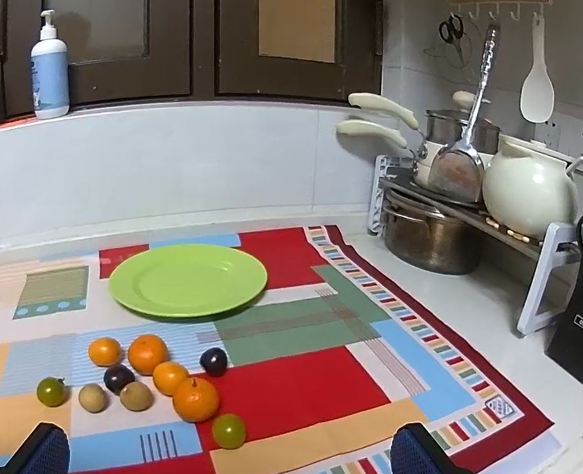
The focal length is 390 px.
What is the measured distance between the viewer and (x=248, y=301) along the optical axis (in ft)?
1.566

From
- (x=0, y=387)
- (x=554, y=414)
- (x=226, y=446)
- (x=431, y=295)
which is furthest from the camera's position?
(x=431, y=295)

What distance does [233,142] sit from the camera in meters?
0.659

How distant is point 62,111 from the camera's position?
0.535 meters

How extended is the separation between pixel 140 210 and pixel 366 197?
0.451 meters

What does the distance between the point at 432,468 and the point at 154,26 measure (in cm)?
72.3

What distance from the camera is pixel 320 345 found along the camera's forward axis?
0.433m

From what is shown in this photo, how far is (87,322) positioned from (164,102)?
0.412 meters

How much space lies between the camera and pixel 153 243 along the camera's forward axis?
2.087 feet

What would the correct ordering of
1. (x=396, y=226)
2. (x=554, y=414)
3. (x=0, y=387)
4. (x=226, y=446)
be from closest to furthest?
(x=226, y=446)
(x=0, y=387)
(x=554, y=414)
(x=396, y=226)

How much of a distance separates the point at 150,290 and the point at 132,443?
26.6cm

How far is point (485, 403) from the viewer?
1.171 ft

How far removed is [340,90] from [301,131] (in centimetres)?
16.0

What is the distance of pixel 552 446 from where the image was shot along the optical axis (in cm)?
29.6

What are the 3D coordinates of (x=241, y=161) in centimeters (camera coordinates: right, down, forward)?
(-8.4, -13.4, 67.6)

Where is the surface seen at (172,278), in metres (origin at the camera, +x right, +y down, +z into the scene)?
(-0.172, 0.058, 0.548)

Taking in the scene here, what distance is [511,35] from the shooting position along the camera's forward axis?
55.4cm

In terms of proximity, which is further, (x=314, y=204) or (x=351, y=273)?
(x=314, y=204)

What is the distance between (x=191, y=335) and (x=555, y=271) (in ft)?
2.100

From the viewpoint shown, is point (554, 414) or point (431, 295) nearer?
point (554, 414)

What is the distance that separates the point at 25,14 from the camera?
479 mm

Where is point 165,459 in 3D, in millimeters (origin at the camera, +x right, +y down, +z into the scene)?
(-97, 175, 261)

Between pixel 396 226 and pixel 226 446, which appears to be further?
pixel 396 226
